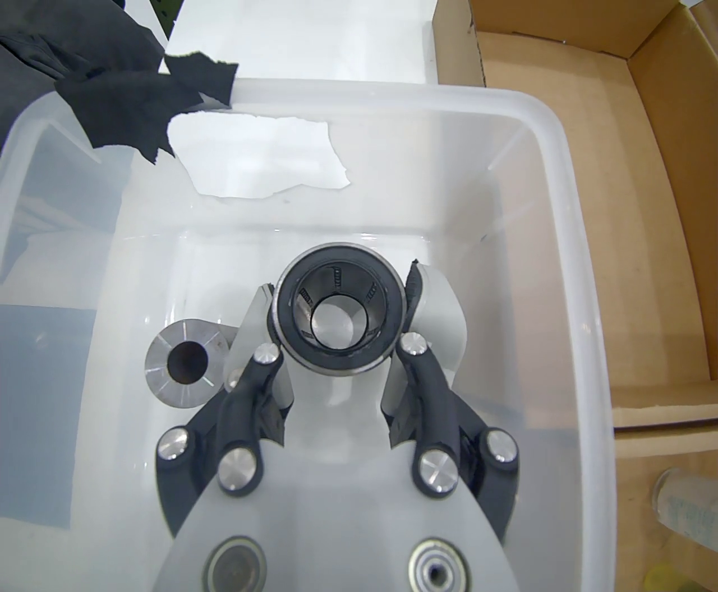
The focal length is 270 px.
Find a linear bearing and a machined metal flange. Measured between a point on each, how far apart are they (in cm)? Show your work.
Linear bearing: pixel (288, 305), depth ≈ 10.6 cm
Machined metal flange: pixel (162, 350), depth ≈ 11.6 cm
Offset in the image plane ≈ 6.1 cm
Depth offset = 11.6 - 10.6 = 1.0 cm
Straight-line distance = √(offset in the image plane² + depth offset²) = √(6.1² + 1.0²) = 6.2 cm
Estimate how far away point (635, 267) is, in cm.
18.0
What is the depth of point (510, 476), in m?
0.062
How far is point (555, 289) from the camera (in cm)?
8.3
